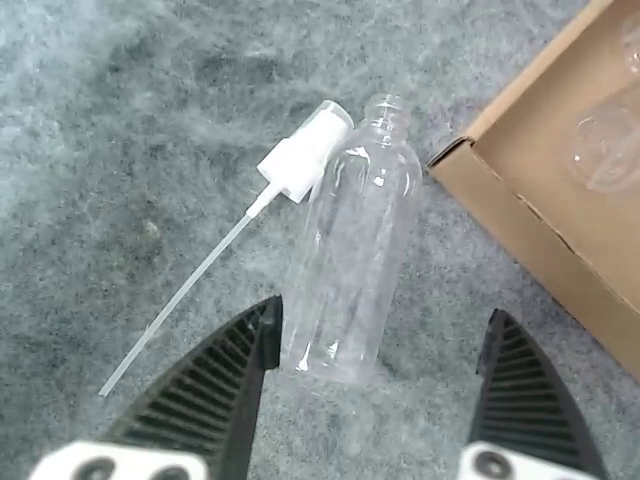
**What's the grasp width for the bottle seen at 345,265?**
About 5 cm.

